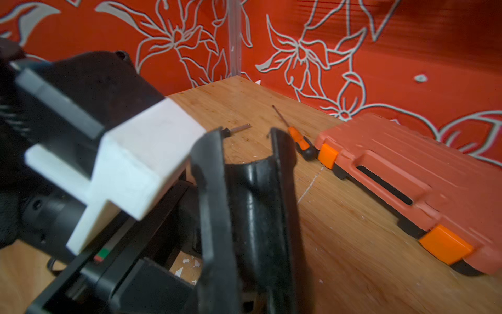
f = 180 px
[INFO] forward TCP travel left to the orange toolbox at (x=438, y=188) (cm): 14.7
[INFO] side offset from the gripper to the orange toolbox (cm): right 27.9
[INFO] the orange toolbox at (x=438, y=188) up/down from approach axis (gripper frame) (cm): down 6.9
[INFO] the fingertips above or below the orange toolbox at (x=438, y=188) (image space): below
